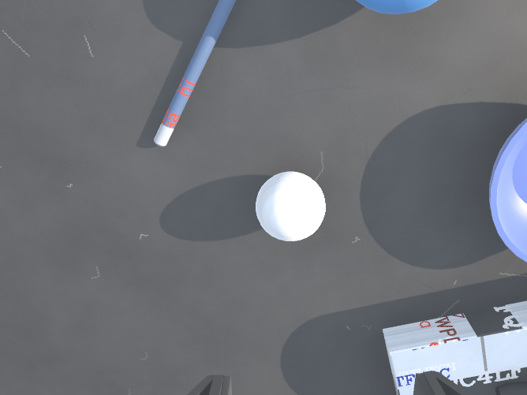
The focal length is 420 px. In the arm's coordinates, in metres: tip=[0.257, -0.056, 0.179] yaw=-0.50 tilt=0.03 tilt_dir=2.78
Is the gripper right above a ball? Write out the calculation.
Ball: at (290, 206)
Where the gripper would land: (307, 210)
Gap right in the image ≈ -0.008 m
Gap up in the image ≈ 0.002 m
Image right, in the arm's axes = (cos(yaw), sin(yaw)) = (cos(-0.50), sin(-0.50)) = (0.878, -0.479)
Image up, in the arm's axes = (-sin(yaw), cos(yaw)) = (0.479, 0.878)
Move = gap right × image right + gap up × image up = -0.008 × (0.878, -0.479) + 0.002 × (0.479, 0.878) = (-0.006, 0.006) m
Goal = tip + move = (0.257, -0.056) + (-0.006, 0.006) = (0.251, -0.050) m
Length of the move = √((-0.006)² + 0.006²) = 0.008 m
Lined up (within 0.02 m)? 0.008 < 0.02, so yes
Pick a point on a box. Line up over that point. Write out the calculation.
Box: at (484, 346)
Where the gripper would land: (307, 210)
Gap right in the image ≈ 0.105 m
Gap up in the image ≈ -0.092 m
Image right, in the arm's axes = (cos(yaw), sin(yaw)) = (cos(-0.50), sin(-0.50)) = (0.878, -0.479)
Image up, in the arm's axes = (-sin(yaw), cos(yaw)) = (0.479, 0.878)
Move = gap right × image right + gap up × image up = 0.105 × (0.878, -0.479) + (-0.092) × (0.479, 0.878) = (0.048, -0.131) m
Goal = tip + move = (0.257, -0.056) + (0.048, -0.131) = (0.305, -0.187) m
Length of the move = √(0.048² + (-0.131)²) = 0.140 m
Lined up to begin with (within 0.02 m)? 0.140 ≥ 0.02, so no
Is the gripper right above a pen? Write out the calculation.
Pen: at (201, 54)
Where the gripper would land: (307, 210)
Gap right in the image ≈ -0.052 m
Gap up in the image ≈ 0.072 m
Image right, in the arm's axes = (cos(yaw), sin(yaw)) = (cos(-0.50), sin(-0.50)) = (0.878, -0.479)
Image up, in the arm's axes = (-sin(yaw), cos(yaw)) = (0.479, 0.878)
Move = gap right × image right + gap up × image up = -0.052 × (0.878, -0.479) + 0.072 × (0.479, 0.878) = (-0.011, 0.088) m
Goal = tip + move = (0.257, -0.056) + (-0.011, 0.088) = (0.246, 0.032) m
Length of the move = √((-0.011)² + 0.088²) = 0.089 m
Lined up (within 0.02 m)? 0.089 ≥ 0.02, so no
